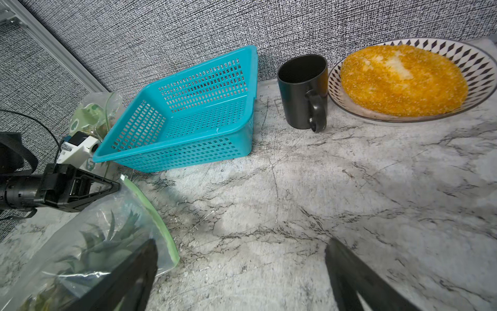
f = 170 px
Q1. From the camera's view, is it untrue that the yellow bun is not to the right of the black mug?
A1. yes

Q2. To extend this photo's scene beyond the gripper, continuing away from the yellow bun, should I add canvas on the right or left edge?
A2. left

